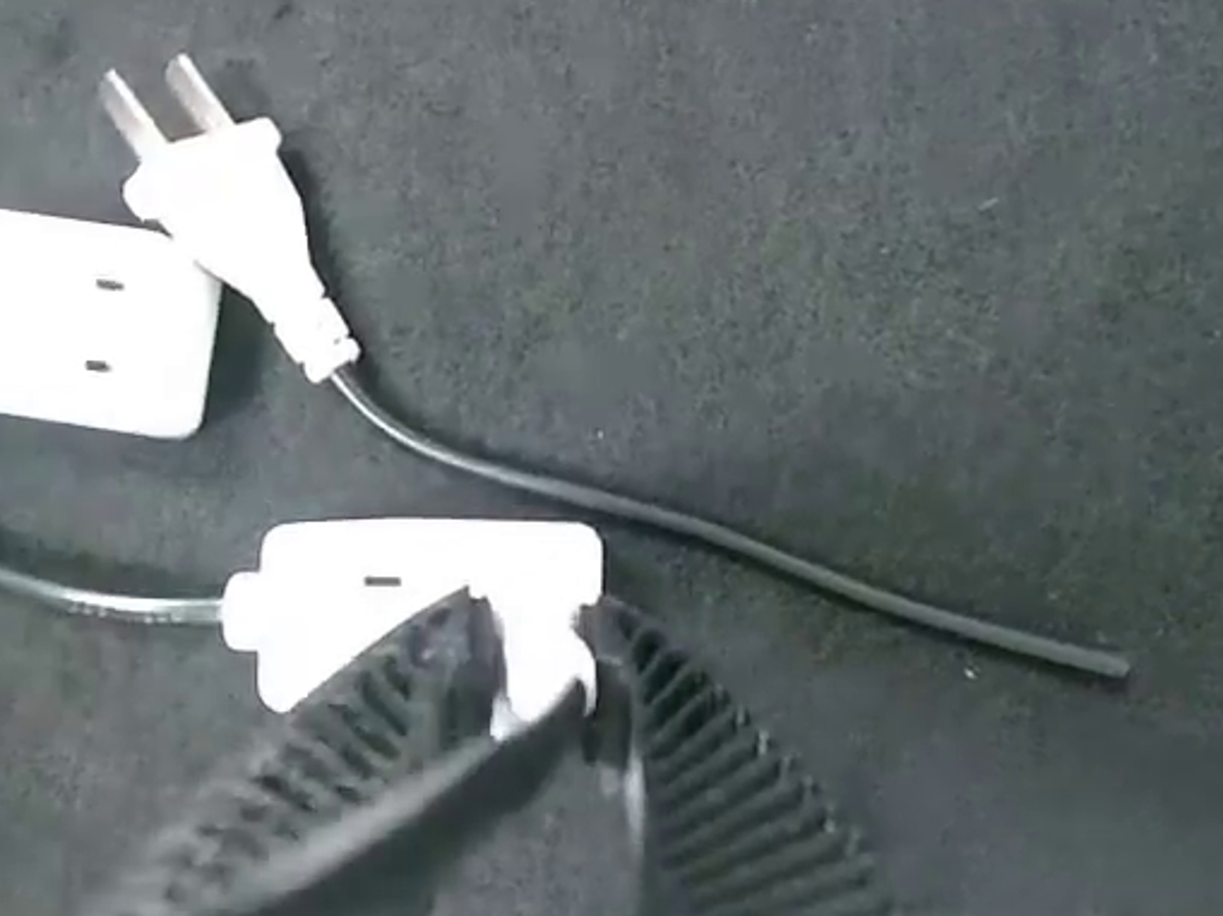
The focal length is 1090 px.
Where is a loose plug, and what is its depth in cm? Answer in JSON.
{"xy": [231, 179], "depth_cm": 16.5}
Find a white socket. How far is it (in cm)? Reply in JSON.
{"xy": [366, 578], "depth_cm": 16.1}
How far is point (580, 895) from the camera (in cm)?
17.6
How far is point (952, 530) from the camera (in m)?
0.17
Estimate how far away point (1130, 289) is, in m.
0.17
